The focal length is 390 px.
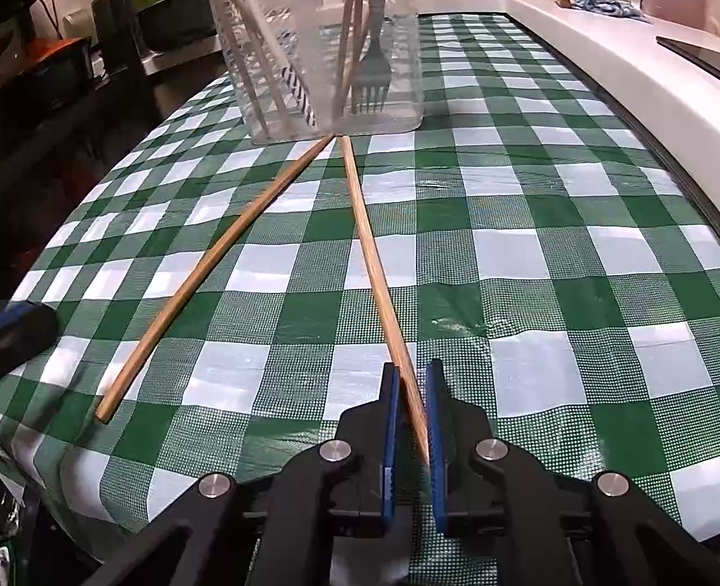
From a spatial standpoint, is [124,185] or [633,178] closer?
[633,178]

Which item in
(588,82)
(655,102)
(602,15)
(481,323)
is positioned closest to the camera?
(481,323)

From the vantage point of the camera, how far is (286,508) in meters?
0.065

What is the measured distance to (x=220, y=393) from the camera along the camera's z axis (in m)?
0.140

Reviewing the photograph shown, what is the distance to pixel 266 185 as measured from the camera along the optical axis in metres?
0.240

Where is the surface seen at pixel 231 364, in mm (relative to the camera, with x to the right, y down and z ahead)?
(-52, 28, 149)

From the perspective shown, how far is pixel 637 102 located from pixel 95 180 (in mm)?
975

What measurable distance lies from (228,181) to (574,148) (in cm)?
23.6

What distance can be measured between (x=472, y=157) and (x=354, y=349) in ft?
0.482

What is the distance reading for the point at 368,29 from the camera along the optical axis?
21.8cm

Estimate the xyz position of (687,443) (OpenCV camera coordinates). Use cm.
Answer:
(10.6, 5.2, 8.9)

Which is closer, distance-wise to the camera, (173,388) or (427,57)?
(173,388)

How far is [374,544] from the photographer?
0.095 metres

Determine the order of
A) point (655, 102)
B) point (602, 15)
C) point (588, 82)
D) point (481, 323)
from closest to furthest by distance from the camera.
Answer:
point (481, 323)
point (655, 102)
point (588, 82)
point (602, 15)

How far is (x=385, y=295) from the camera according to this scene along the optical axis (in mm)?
160

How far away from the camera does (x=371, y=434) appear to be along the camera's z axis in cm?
8.8

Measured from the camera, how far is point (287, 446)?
12.3 centimetres

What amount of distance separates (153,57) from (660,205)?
970mm

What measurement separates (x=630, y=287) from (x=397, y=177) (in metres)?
0.140

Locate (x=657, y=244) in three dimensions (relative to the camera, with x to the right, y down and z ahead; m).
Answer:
(0.143, -0.023, 0.149)

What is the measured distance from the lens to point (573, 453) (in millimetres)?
101

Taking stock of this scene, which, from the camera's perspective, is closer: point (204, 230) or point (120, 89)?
point (204, 230)

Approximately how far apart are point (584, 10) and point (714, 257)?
510 millimetres
